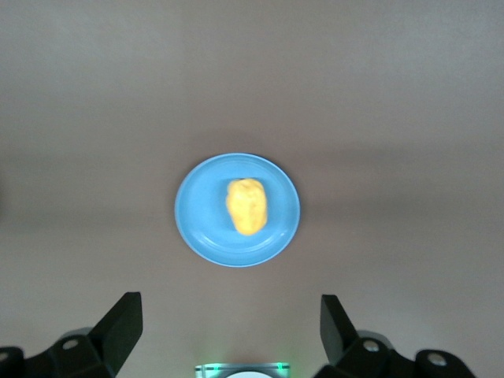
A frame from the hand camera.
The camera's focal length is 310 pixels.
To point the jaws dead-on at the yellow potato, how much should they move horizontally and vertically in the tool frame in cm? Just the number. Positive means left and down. (-0.2, -1.2)
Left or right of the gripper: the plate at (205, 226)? left
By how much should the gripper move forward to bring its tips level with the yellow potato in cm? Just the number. 28.5
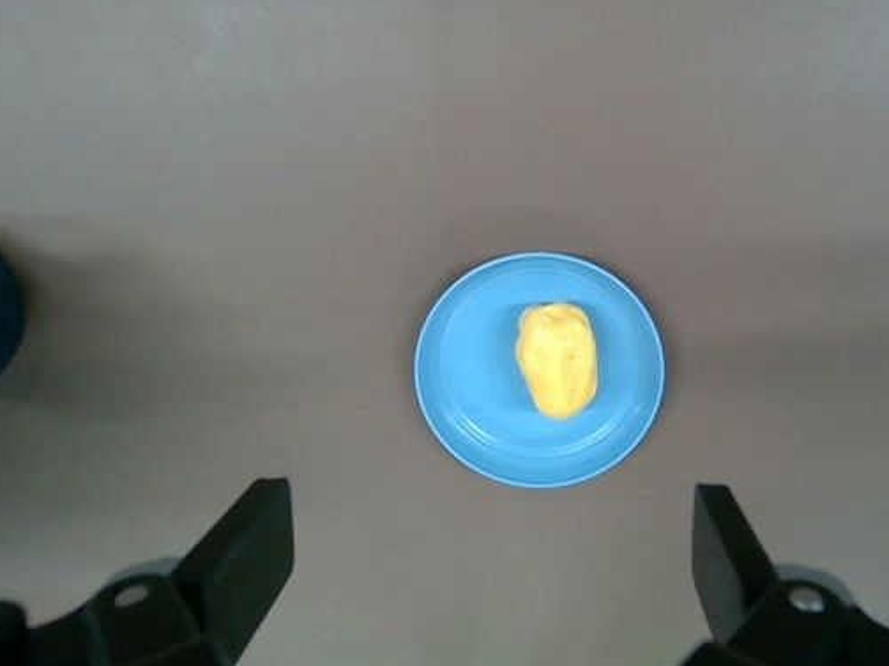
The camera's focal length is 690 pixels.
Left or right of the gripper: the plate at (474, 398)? left
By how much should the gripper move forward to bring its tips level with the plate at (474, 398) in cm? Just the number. 39.1
